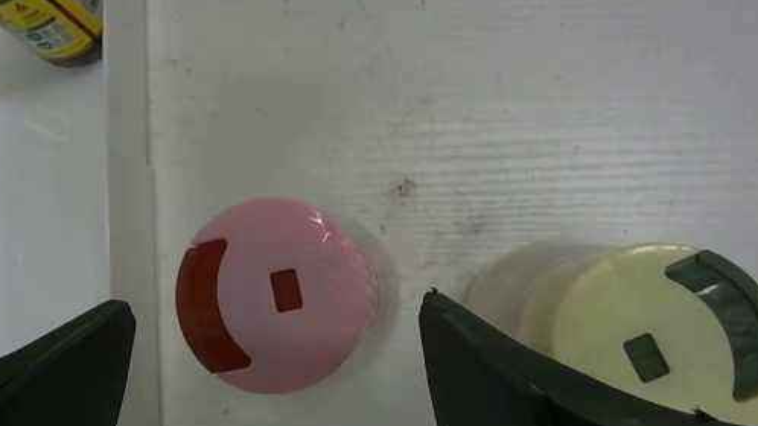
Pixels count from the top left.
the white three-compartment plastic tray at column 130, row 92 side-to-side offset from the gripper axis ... left: 6.3 centimeters
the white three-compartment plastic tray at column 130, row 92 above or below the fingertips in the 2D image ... above
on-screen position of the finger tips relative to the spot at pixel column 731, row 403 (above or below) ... above
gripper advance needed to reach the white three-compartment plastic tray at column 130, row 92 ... 12.5 centimeters
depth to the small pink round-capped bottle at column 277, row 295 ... 14.2 centimeters
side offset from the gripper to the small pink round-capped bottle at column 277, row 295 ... right: 0.1 centimeters
